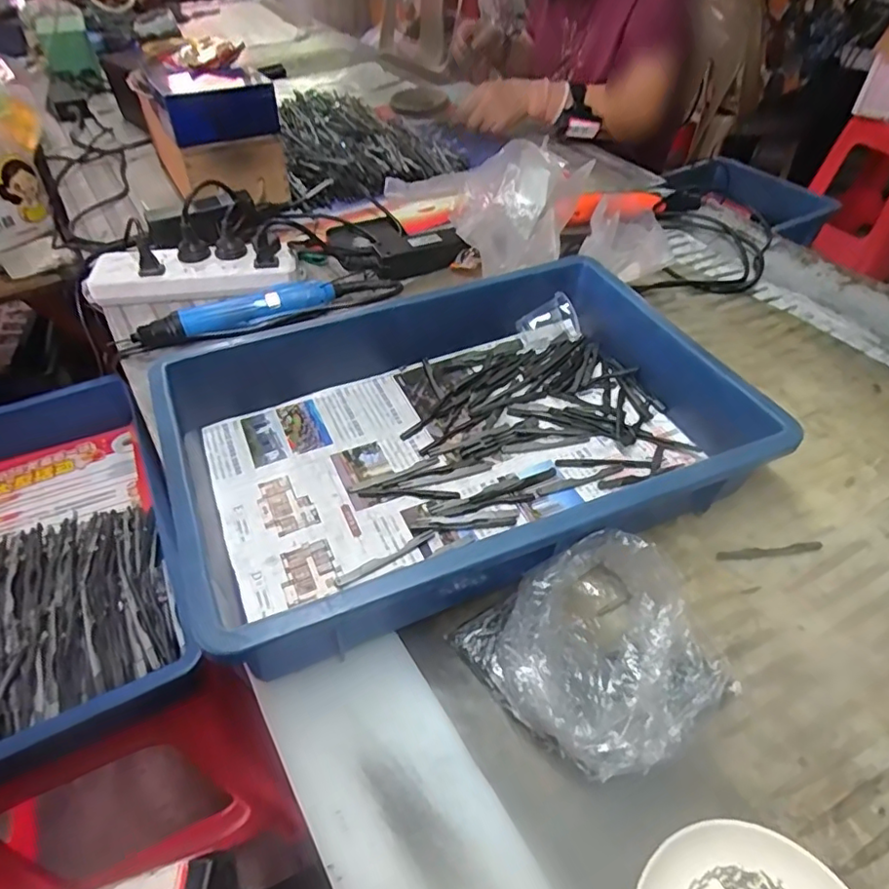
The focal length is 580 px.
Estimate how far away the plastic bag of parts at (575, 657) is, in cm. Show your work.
Edge pixels: (529, 574), (672, 757)
Real span: about 14.5 cm
Apparent span = sqrt((672 - 529)^2 + (757 - 574)^2) = 232 px
Distance from the camera = focal length * real span / apparent span = 580 * 14.5 / 232 = 36.2 cm
